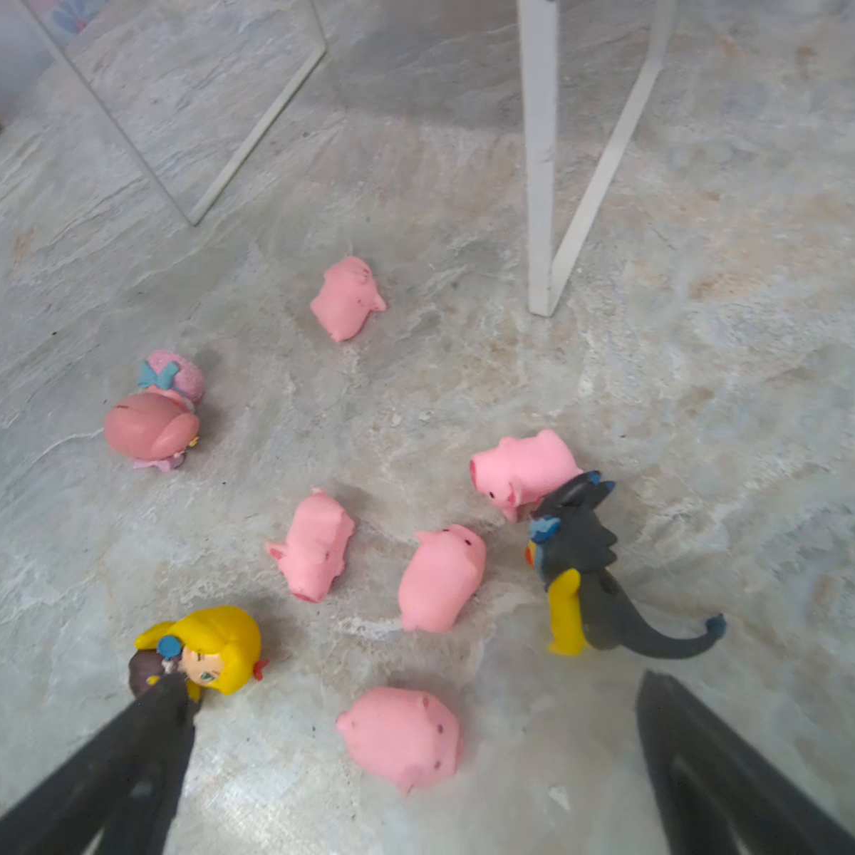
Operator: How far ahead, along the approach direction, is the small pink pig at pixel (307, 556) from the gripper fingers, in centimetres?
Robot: 10.7 cm
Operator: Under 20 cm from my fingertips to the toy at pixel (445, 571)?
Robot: Yes
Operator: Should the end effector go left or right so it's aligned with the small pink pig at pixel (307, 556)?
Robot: Left
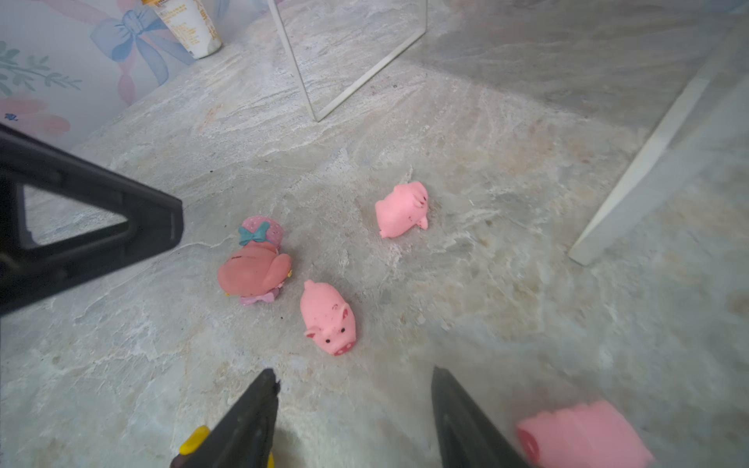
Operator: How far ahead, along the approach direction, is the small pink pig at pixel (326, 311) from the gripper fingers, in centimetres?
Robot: 7.0 cm
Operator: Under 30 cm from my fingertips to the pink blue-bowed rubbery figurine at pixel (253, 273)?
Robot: Yes
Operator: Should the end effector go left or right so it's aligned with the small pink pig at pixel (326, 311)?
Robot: Left
